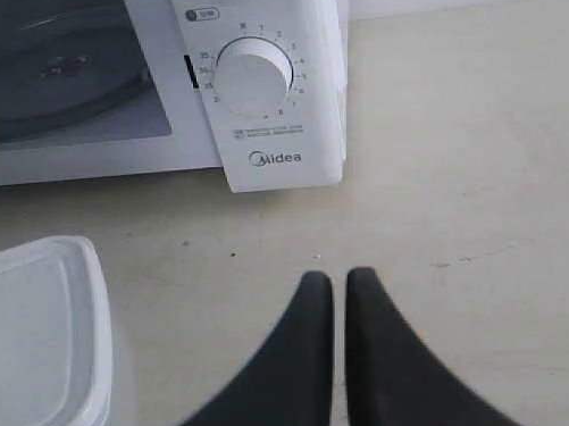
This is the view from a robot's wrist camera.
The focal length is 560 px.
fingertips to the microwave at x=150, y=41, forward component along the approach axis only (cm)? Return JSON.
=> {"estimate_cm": 26.4}
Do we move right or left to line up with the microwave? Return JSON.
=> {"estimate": "left"}
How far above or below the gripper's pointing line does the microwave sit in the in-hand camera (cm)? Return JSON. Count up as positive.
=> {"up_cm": 1.9}
